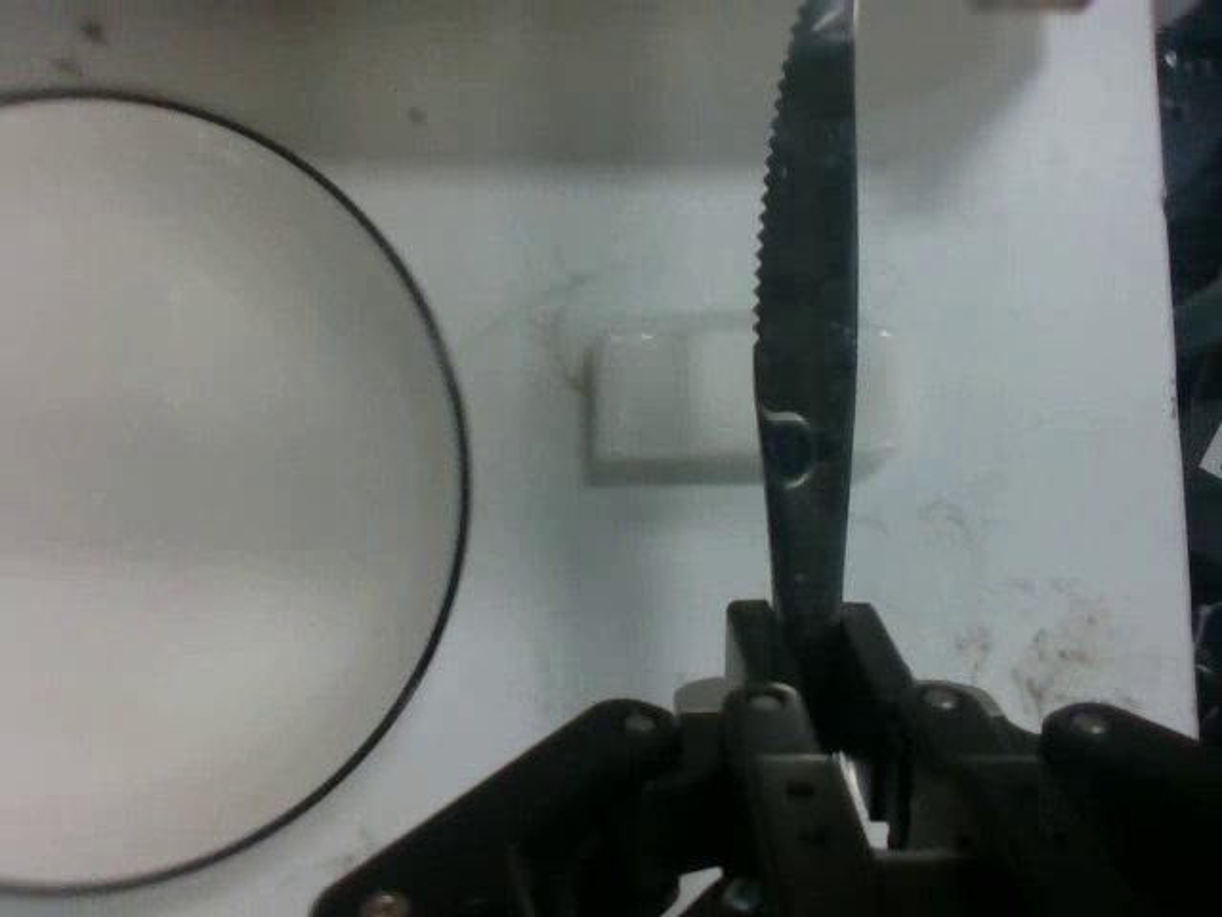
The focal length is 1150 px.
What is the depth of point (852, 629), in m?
0.17
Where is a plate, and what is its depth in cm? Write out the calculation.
Pixel: (193, 497)
Edges: (233, 127), (233, 853)
Size in the image = 853 − 127 = 726 px
Physical size ≈ 16.1 cm
Distance from the camera = focal length × physical size ÷ size in the image = 1150 × 16.1 ÷ 726 = 25.5 cm
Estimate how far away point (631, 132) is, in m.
0.28
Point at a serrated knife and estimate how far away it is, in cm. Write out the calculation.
Pixel: (812, 365)
Edges: (757, 317), (858, 317)
Size in the image = 858 − 757 = 101 px
Physical size ≈ 1.4 cm
Distance from the camera = focal length × physical size ÷ size in the image = 1150 × 1.4 ÷ 101 = 15.9 cm
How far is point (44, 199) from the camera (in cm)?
27.1
